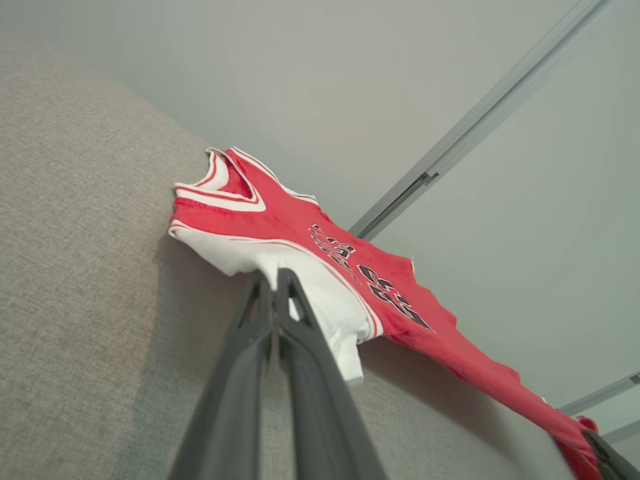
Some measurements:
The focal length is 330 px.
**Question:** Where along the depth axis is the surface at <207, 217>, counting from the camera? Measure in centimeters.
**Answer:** Approximately 23.6 centimeters.

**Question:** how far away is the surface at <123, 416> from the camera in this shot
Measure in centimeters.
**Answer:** It's roughly 12.9 centimeters from the lens.

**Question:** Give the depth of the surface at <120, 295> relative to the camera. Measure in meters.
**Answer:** About 0.164 meters from the camera.

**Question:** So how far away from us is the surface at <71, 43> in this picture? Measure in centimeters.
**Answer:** Maybe 57.1 centimeters.

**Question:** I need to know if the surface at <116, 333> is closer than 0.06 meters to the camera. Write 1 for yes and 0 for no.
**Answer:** 0

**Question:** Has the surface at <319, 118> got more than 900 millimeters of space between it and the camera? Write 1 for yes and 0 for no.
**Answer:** 0

